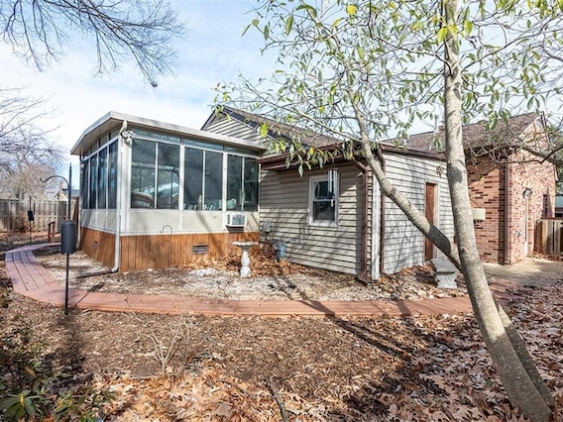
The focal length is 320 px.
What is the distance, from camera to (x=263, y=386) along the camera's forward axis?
8.82 feet

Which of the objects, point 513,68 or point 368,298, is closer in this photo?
point 513,68

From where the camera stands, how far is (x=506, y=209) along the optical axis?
331 inches

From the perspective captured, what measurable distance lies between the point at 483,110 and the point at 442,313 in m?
3.01

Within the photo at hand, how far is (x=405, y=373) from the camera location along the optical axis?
297 cm

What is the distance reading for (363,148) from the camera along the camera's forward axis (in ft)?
8.84

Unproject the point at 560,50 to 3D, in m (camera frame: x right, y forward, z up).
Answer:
(2.05, 2.34, 1.18)

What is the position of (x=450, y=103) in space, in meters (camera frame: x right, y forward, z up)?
(1.17, 2.21, 0.74)

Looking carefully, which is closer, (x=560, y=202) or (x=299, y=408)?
(x=299, y=408)

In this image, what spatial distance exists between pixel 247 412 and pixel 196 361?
960 mm

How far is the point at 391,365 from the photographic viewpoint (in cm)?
313

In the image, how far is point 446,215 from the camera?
8.64m

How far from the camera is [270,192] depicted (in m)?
9.02

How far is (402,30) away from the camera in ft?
8.53

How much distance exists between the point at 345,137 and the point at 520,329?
350cm

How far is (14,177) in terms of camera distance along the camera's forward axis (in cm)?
2274

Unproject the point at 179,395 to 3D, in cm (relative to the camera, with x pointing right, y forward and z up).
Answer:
(-77, 248, -141)

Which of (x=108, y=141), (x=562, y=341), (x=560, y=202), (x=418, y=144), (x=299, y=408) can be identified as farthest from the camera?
(x=560, y=202)

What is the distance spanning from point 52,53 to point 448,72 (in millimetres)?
5550

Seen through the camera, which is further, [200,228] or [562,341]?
[200,228]

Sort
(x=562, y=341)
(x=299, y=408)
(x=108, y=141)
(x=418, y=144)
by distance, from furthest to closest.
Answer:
(x=418, y=144)
(x=108, y=141)
(x=562, y=341)
(x=299, y=408)

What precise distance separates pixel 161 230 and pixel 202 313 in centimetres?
357

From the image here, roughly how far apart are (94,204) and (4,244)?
513 centimetres
